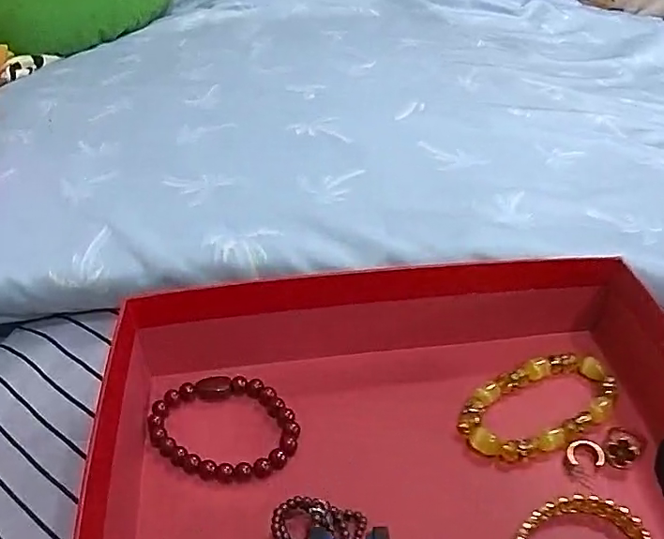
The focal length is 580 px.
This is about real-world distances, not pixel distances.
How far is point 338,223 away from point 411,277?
67mm

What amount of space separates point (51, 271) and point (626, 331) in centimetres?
29.7

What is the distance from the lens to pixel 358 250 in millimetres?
288

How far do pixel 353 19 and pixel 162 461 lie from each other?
67.1 centimetres

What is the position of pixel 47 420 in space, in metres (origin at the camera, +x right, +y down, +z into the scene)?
(-0.138, 0.067, 0.248)

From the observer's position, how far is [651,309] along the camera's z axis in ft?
0.775

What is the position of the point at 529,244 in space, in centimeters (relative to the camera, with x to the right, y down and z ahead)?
(10.5, -1.6, 29.7)

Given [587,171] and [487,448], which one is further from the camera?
[587,171]

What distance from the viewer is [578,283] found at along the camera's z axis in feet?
0.878

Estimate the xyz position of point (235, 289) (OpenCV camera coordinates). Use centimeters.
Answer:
(-4.1, 0.8, 24.8)

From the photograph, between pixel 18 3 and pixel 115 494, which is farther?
pixel 18 3

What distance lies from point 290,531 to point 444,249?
15.8 cm

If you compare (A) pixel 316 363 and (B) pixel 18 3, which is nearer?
(A) pixel 316 363

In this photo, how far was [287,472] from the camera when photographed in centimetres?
22.2

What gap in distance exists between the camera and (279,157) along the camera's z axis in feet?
1.236

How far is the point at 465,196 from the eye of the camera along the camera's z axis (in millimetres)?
336

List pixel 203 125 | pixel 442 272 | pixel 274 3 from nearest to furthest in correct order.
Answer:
pixel 442 272, pixel 203 125, pixel 274 3

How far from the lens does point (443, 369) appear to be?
0.869ft

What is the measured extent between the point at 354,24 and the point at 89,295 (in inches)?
21.91

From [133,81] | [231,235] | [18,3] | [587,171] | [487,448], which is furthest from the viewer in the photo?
[18,3]

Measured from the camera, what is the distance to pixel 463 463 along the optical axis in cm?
22.3

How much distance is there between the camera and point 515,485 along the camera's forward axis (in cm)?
21.3

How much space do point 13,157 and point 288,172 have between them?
0.770ft
